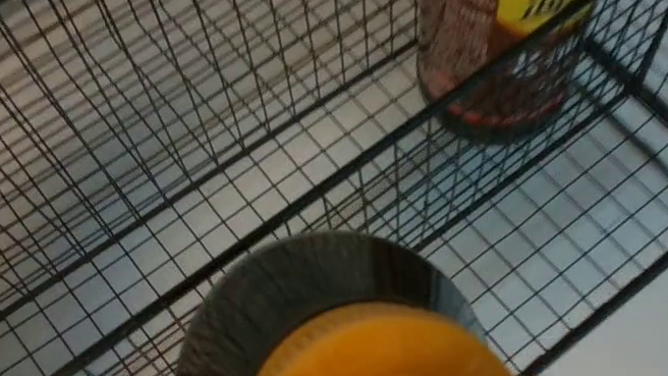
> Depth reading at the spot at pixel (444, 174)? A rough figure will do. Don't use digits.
Four hundred twenty-eight millimetres.
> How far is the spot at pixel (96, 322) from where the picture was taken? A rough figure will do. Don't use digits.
Four hundred one millimetres.
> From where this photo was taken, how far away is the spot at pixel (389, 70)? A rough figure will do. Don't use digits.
Four hundred fifty-three millimetres.
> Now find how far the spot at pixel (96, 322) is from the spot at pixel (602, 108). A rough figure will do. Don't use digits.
Two hundred fifty-two millimetres.
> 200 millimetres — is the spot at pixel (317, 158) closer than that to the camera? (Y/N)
N.
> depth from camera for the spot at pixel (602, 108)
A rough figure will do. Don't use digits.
Four hundred thirty-four millimetres.
